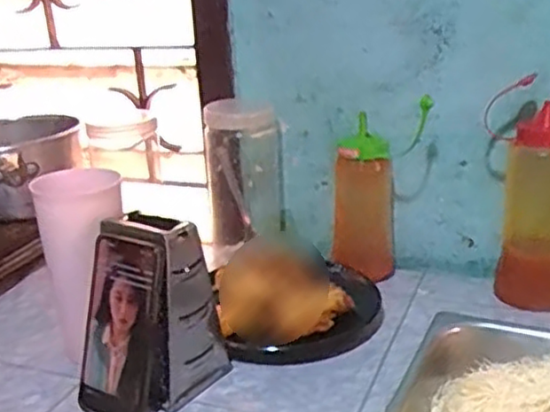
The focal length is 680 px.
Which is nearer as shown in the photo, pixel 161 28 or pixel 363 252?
pixel 363 252

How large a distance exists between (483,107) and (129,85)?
524 mm

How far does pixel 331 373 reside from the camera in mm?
664

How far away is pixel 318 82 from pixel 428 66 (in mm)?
131

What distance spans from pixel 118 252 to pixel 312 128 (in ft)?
1.136

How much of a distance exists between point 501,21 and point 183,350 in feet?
1.573

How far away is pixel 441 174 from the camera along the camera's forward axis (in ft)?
2.708

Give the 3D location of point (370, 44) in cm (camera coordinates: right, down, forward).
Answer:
(11.0, -18.7, 79.5)

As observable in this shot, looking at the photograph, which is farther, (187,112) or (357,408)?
(187,112)

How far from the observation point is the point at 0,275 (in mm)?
849

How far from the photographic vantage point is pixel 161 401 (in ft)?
2.037

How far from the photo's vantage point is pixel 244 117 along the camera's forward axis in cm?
82.9

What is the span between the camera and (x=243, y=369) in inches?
26.67

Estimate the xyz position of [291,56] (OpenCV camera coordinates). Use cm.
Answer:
(2.0, -18.1, 82.4)

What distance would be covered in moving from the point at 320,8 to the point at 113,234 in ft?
1.195

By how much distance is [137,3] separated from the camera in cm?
101.9

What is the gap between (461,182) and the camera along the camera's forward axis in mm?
822

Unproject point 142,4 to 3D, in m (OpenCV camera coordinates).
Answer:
(-0.198, -0.300, 1.013)

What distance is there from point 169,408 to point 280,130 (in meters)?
0.378

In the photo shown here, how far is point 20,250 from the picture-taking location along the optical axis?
2.821 ft

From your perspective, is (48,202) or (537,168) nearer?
(48,202)

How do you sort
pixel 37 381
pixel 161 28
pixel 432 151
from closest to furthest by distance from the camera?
pixel 37 381 → pixel 432 151 → pixel 161 28

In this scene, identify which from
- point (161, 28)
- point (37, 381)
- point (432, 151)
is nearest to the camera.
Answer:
point (37, 381)
